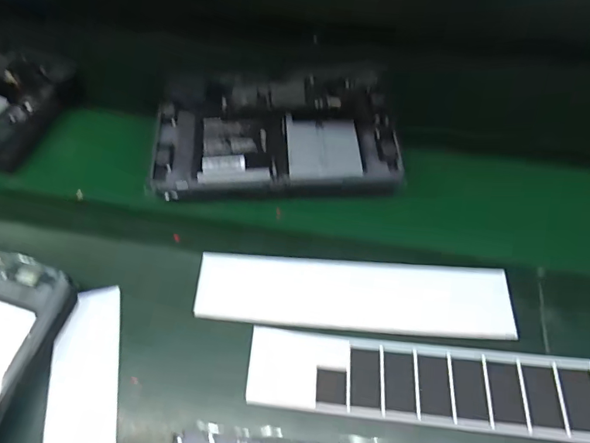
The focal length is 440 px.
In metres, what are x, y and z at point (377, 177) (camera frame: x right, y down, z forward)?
(0.080, -0.044, 0.444)

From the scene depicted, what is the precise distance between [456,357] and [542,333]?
78mm

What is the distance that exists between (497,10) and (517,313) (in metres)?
0.400

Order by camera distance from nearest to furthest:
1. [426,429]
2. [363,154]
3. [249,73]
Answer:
[426,429], [363,154], [249,73]

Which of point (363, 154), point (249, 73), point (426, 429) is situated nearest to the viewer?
point (426, 429)

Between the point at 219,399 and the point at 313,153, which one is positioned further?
the point at 313,153

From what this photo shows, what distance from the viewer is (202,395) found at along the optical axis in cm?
35.1

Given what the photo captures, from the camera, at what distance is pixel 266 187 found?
43.9 centimetres

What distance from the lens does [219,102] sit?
49.8 cm

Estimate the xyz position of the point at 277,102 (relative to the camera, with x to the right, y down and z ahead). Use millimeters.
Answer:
(-20, -134, 497)

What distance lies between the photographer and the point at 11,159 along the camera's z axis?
1.529ft

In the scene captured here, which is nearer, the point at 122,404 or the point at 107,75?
the point at 122,404

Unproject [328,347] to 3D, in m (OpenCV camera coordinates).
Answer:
(0.028, 0.106, 0.376)

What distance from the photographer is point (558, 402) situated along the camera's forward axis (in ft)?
1.173

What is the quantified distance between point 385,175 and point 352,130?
0.217ft

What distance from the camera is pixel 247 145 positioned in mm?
463

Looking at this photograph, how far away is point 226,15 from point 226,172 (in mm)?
375

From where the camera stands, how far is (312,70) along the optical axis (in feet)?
1.737

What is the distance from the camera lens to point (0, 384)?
333mm

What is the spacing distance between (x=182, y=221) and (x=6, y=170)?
21.1 cm

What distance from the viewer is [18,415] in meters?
0.330

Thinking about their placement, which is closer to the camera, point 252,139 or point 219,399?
point 219,399

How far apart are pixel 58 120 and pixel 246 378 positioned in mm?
373
